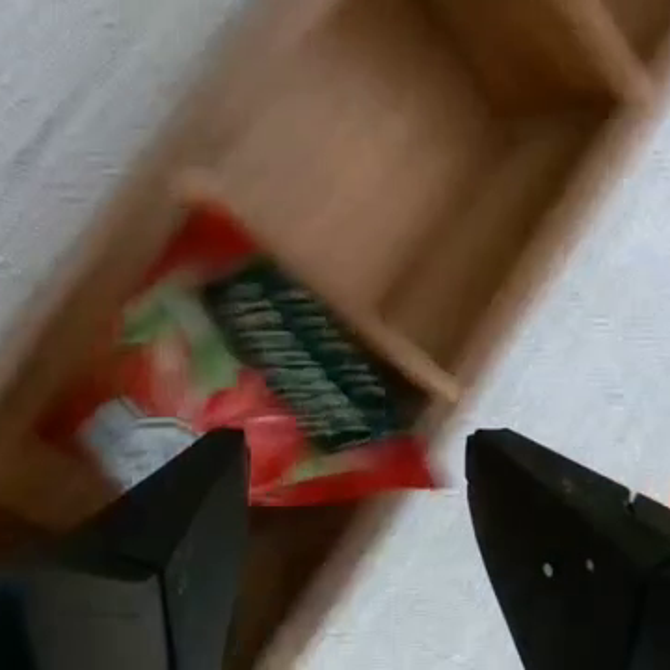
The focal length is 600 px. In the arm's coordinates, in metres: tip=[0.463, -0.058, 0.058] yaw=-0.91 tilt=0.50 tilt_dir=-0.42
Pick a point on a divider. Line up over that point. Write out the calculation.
Divider: pixel (399, 354)
Spot straight below the gripper: (249, 381)
Gap right in the picture: about 0.018 m
Gap up in the picture: about 0.012 m
Picture right, in the arm's axes = (cos(yaw), sin(yaw)) = (cos(-0.91), sin(-0.91)) = (0.614, -0.790)
Picture up, in the arm's axes = (-sin(yaw), cos(yaw)) = (0.790, 0.614)
Move = gap right * picture right + gap up * picture up = 0.018 * (0.614, -0.790) + 0.012 * (0.790, 0.614) = (0.021, -0.007) m
New position = tip + move = (0.463, -0.058) + (0.021, -0.007) = (0.484, -0.065) m
Length of the move = sqrt(0.021^2 + (-0.007)^2) = 0.022 m
Already lined up (within 0.02 m)? 0.022 >= 0.02, so no
